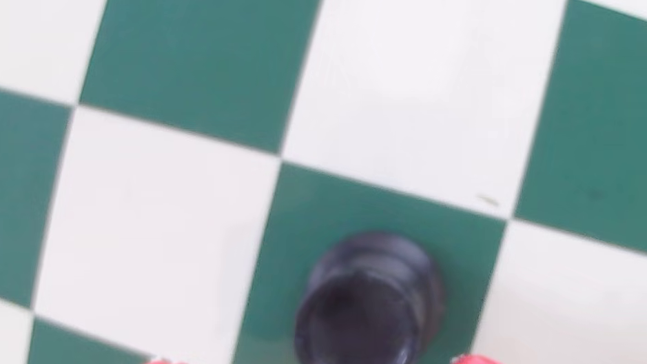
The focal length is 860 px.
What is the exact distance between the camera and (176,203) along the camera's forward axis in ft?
0.441

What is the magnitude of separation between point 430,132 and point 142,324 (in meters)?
0.056

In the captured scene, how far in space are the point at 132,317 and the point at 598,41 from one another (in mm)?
87

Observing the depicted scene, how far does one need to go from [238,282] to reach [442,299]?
0.032 meters

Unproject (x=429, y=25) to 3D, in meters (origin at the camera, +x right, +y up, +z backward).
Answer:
(0.016, 0.024, -0.129)

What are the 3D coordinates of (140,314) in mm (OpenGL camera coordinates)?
(-30, -21, -135)

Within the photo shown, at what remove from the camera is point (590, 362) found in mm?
126

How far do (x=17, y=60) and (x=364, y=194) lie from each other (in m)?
0.065

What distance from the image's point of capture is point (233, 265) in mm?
133

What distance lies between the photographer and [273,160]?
132 mm

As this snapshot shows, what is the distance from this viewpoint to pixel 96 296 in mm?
136

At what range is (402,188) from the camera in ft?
0.425

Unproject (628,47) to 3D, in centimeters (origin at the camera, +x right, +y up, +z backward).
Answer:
(4.7, 2.1, -12.5)

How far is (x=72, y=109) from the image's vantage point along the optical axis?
137 millimetres

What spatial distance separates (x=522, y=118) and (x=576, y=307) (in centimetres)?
3.0

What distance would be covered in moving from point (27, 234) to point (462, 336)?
2.94 inches

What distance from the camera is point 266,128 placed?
132mm

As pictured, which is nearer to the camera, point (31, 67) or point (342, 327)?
point (342, 327)

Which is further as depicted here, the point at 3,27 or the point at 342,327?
the point at 3,27

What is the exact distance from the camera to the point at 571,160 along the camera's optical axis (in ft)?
0.414
